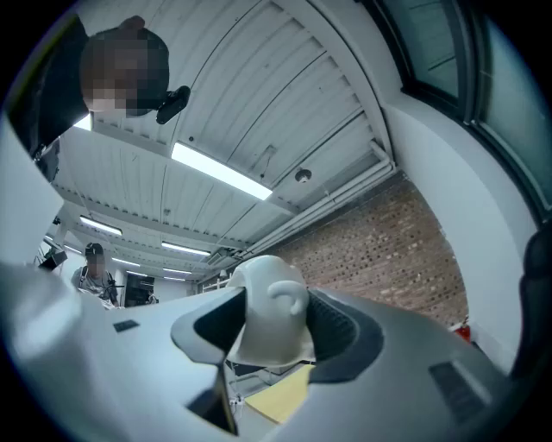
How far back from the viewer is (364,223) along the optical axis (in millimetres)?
1700

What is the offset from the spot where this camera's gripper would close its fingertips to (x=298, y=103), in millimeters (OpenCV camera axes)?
(228, -1237, 916)

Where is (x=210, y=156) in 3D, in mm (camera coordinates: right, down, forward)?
(-629, -616, 1077)

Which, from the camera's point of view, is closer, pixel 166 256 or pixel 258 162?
pixel 258 162

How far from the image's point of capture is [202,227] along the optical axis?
8.599ft

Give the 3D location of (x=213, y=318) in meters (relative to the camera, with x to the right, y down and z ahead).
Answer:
(-0.038, 0.057, 0.062)

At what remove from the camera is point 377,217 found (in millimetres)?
1573

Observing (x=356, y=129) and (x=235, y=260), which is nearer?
(x=356, y=129)

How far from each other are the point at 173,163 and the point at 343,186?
2196 millimetres

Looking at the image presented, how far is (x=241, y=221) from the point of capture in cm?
266.7

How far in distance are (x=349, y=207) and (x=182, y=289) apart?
20.980 feet

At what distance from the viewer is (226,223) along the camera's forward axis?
2.64 metres

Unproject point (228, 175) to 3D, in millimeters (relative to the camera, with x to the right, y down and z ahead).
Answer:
(-508, -485, 1275)

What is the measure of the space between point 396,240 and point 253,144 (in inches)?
83.80

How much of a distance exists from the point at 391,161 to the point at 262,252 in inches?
122.87

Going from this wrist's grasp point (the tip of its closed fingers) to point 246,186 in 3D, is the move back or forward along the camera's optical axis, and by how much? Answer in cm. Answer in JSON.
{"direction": "forward", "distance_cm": 133.7}

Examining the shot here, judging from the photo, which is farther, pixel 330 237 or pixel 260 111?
pixel 330 237

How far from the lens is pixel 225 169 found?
1.21 m

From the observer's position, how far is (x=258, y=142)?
1339mm

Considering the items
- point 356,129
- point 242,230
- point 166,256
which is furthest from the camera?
point 166,256

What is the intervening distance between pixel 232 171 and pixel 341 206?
173.9 cm

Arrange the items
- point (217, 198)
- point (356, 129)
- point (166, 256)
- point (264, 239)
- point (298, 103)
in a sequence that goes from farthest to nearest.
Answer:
point (166, 256)
point (264, 239)
point (217, 198)
point (356, 129)
point (298, 103)

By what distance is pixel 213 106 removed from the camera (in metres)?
0.93

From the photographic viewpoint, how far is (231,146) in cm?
132.5

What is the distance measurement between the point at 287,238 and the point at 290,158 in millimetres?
1670

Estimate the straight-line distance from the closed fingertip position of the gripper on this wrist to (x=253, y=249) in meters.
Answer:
2.97

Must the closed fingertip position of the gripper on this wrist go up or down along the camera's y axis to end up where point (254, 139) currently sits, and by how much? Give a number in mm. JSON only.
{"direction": "up", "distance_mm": 976}
